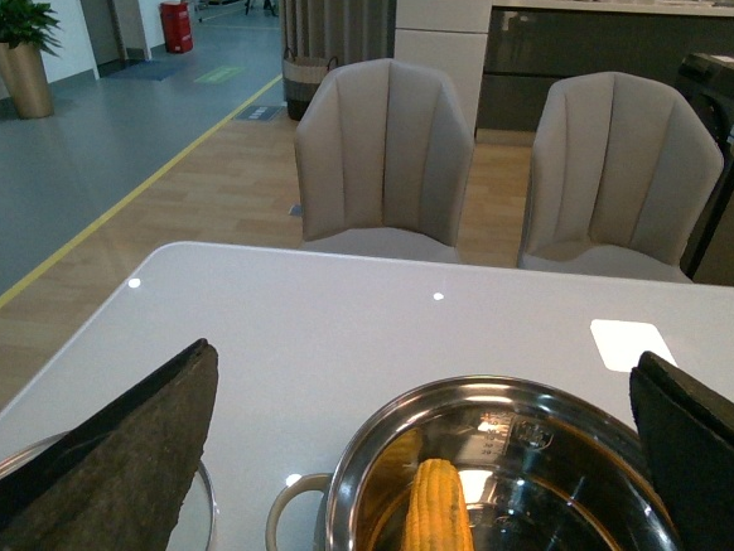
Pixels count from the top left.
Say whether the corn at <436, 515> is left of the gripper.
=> No
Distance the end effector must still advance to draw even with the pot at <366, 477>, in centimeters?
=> 14 cm
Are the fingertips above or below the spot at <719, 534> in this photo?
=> Above
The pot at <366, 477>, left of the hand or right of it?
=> Left
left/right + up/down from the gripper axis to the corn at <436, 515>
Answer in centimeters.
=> 3 cm right, 26 cm down
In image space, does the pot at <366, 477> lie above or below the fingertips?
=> Below
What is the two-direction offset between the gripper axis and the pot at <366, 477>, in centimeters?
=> 1 cm left, 22 cm down
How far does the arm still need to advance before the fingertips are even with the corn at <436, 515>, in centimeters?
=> 13 cm
